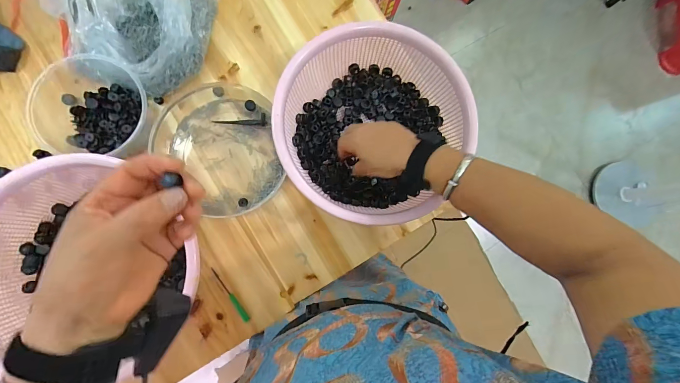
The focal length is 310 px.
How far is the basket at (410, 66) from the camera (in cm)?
45.9
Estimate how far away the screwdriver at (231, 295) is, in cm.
48.5
